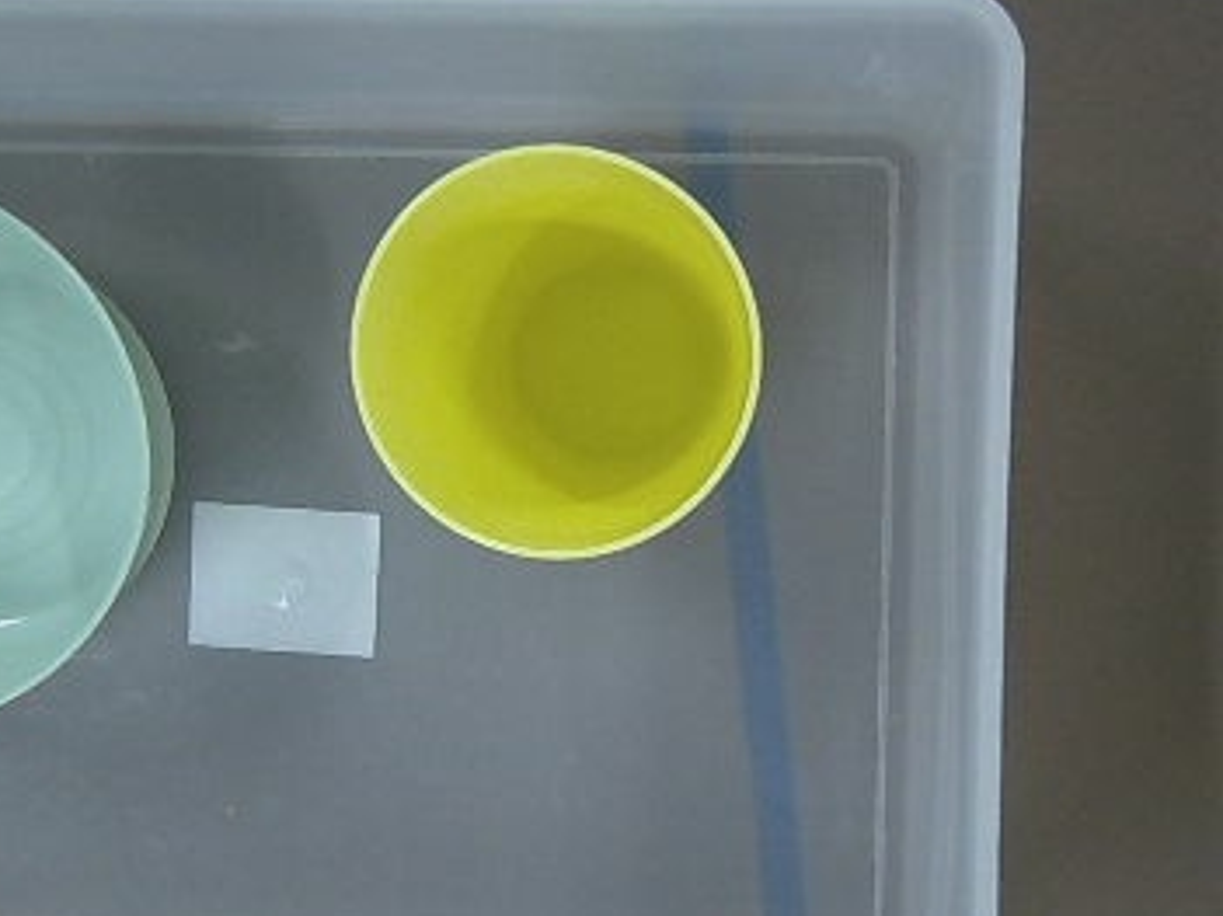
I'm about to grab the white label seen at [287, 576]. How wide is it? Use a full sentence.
The real width of the white label seen at [287, 576] is roughly 0.046 m.
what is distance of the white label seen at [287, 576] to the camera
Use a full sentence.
Along the camera's viewing axis, the white label seen at [287, 576] is 0.392 m out.
